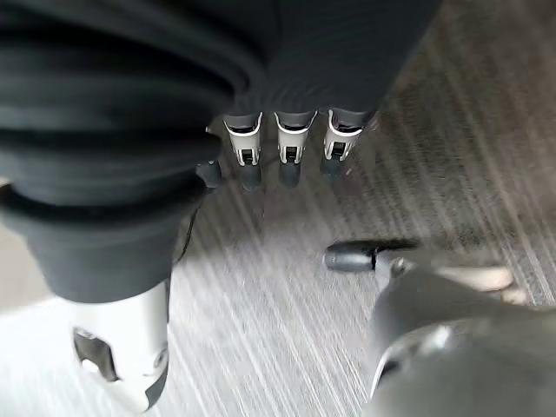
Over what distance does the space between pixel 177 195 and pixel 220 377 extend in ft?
2.601

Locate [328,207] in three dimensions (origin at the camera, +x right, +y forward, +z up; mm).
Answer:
(138, 592, 32)

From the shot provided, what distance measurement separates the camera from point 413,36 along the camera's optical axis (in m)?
0.078

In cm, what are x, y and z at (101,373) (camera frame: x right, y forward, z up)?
(-3.9, 6.5, -3.6)

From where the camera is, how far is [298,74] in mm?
76

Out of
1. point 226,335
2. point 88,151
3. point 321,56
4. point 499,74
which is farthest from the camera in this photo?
point 226,335

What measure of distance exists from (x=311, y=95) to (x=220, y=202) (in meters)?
0.581

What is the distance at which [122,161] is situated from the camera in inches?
1.94

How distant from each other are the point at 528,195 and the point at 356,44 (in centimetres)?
62.8

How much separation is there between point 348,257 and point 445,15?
478mm

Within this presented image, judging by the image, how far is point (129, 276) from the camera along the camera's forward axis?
6.1 cm

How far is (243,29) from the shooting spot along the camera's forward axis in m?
0.053

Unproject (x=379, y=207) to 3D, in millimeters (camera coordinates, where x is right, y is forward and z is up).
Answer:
(235, 566, 31)

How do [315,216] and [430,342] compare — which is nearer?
[430,342]

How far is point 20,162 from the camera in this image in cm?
4.6

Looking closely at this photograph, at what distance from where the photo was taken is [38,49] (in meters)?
0.040

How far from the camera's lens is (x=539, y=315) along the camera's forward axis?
177 millimetres

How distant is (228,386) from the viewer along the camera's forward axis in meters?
0.728

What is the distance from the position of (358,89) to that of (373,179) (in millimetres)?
511

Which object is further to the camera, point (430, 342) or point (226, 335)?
point (226, 335)

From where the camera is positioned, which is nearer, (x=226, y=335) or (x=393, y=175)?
(x=393, y=175)

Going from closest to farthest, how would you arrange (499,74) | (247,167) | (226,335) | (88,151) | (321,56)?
(88,151), (321,56), (247,167), (499,74), (226,335)

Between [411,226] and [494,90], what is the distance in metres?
0.276
